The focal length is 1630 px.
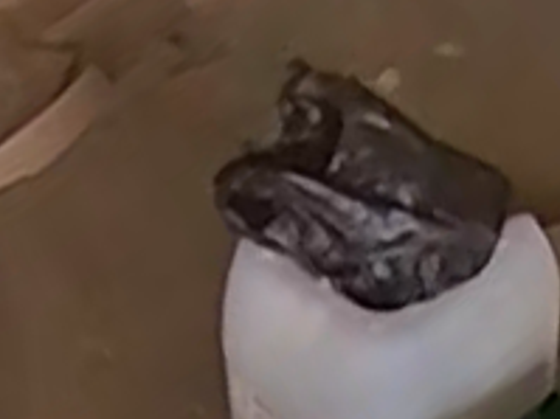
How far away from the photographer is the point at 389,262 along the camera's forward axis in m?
1.386

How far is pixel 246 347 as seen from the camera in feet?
4.865

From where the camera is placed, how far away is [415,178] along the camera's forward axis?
4.708 ft

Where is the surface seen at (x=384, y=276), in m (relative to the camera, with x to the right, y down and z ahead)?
(0.089, 0.058, 1.395)

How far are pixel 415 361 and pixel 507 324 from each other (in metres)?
0.094

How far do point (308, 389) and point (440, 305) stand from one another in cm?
15.4

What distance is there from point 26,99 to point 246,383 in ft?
3.241

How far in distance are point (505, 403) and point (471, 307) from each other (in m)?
0.132

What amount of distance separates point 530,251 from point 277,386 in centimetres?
26.2

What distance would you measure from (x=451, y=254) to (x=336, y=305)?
11.1 centimetres

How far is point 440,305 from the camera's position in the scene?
140.8 cm

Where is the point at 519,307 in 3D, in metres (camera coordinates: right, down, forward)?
(0.217, 0.089, 1.467)

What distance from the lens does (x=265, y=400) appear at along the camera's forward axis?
1.512 meters

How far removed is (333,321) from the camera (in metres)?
1.432

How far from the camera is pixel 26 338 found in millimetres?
2030

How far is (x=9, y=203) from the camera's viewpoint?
2.169m

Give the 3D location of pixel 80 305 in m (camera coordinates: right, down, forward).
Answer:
(-0.251, 0.120, 2.064)

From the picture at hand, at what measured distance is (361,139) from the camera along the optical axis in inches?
56.12
